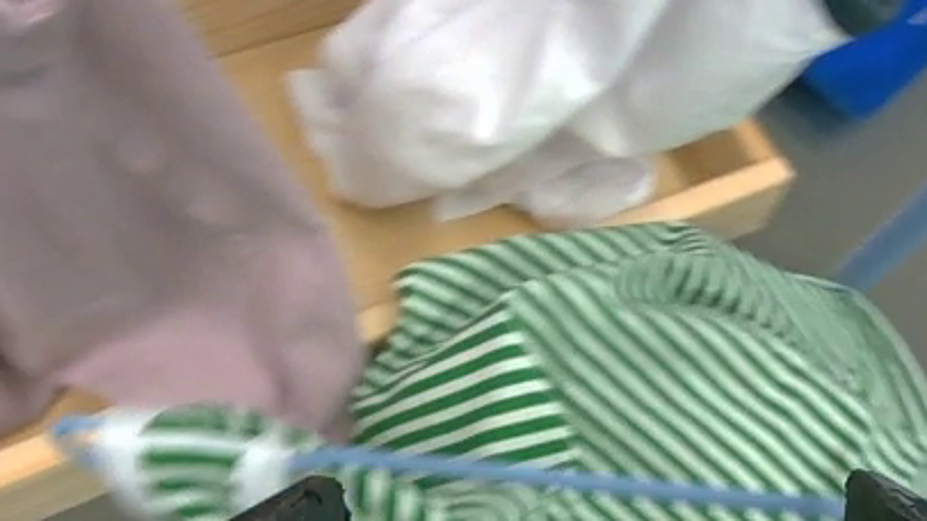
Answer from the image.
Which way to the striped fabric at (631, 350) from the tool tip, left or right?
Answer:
For the striped fabric at (631, 350), it's right.
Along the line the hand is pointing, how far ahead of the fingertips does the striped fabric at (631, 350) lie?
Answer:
Still 0.165 m.
